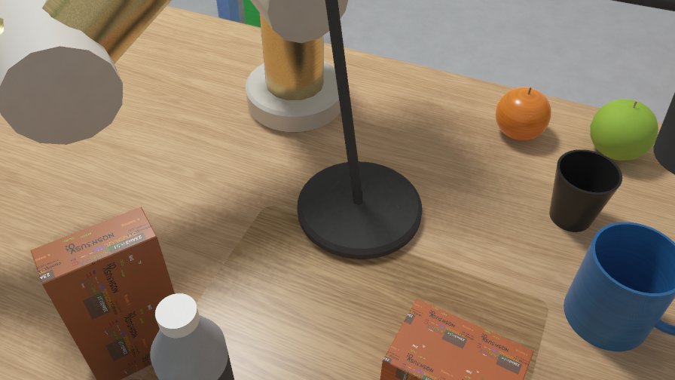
<question>Depth estimate for the cup near <584, 176>, please.</question>
<answer>29.7 inches</answer>
<question>Depth of the point at <623, 314> minus depth of the bottle near <188, 343>?</question>
<answer>5.0 inches</answer>
<question>What distance separates the box near <108, 291> from the camera?</question>
<answer>20.8 inches</answer>
<question>Depth of the point at <388, 194> from the viewer?</question>
<answer>30.1 inches</answer>
